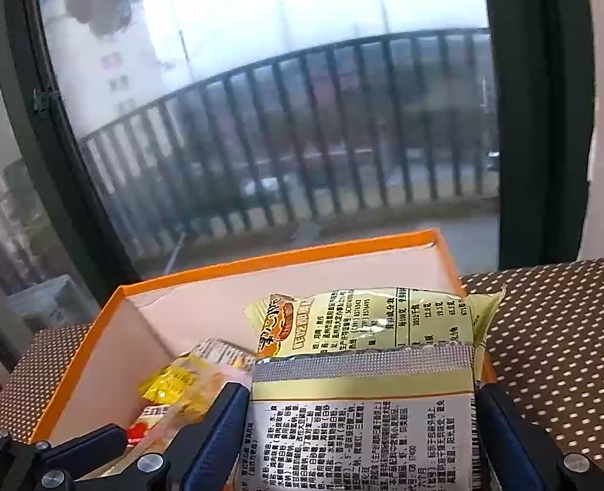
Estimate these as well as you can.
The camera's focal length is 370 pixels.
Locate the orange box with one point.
x=275, y=258

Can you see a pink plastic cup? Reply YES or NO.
NO

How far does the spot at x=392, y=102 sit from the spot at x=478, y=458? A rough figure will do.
Between the spot at x=478, y=458 and the spot at x=392, y=102, the distance is 49 centimetres.

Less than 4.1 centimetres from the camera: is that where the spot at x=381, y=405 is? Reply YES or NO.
NO

